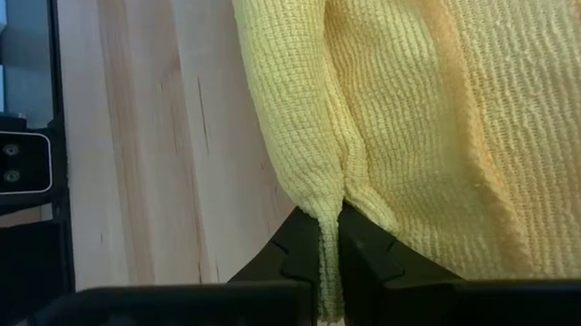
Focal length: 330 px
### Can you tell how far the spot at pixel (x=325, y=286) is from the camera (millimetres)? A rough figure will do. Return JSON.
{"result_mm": 83}

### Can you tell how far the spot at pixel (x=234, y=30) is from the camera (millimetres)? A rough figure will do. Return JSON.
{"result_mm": 139}

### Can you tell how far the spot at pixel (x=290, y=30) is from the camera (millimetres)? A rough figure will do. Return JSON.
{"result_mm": 89}

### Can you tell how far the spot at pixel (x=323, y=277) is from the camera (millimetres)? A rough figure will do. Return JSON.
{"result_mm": 83}

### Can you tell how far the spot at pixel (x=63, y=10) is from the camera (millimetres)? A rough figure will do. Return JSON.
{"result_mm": 238}

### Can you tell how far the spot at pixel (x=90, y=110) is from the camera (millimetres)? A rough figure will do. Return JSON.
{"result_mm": 211}

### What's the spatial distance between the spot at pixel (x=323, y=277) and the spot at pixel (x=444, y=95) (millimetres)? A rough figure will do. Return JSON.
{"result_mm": 57}

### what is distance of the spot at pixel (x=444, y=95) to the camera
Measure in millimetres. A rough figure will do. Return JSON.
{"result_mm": 86}

